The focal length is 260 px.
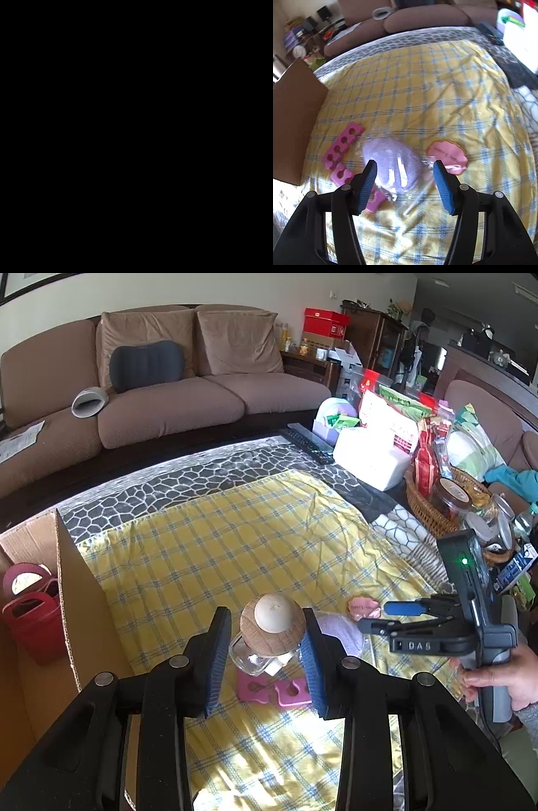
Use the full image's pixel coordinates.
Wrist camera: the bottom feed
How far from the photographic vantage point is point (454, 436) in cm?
92.9

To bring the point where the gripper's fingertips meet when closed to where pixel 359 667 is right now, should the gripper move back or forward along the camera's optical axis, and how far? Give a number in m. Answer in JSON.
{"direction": "back", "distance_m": 0.057}

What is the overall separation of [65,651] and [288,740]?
0.270m

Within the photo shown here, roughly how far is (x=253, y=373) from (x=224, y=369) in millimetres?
187

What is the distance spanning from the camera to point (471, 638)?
0.533 feet

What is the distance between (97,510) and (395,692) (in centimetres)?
51.7

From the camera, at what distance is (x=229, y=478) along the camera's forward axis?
1.683ft

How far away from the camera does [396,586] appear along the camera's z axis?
371mm

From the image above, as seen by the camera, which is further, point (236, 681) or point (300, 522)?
point (300, 522)

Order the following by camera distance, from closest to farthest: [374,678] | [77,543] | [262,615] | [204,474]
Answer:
[374,678] → [262,615] → [77,543] → [204,474]

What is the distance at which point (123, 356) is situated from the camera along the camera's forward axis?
0.824 m

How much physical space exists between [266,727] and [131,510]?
0.409 m

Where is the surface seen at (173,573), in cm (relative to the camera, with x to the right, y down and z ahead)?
(-13.5, 4.3, 34.0)

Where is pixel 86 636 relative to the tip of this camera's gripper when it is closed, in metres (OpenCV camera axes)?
(-0.139, 0.037, 0.021)

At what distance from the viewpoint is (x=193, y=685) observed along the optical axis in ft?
0.220

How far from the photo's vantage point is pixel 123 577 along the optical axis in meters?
0.319

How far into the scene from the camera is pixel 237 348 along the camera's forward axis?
121.0cm

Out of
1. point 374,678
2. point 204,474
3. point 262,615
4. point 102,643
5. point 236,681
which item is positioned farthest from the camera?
point 204,474

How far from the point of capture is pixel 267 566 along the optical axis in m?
0.372

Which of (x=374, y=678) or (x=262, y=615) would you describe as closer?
(x=374, y=678)

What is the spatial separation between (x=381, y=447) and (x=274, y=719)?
1.869ft

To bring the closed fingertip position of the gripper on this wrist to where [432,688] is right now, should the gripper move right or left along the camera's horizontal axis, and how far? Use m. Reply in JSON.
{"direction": "right", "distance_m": 0.054}

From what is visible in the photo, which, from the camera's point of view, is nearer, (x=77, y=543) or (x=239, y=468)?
(x=77, y=543)

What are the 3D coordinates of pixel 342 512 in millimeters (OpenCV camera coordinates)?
(144, -58, 478)

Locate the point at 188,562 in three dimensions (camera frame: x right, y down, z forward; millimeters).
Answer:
(-118, 30, 356)

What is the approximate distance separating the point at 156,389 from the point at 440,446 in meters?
1.162

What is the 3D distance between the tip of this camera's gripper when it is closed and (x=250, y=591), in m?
0.211
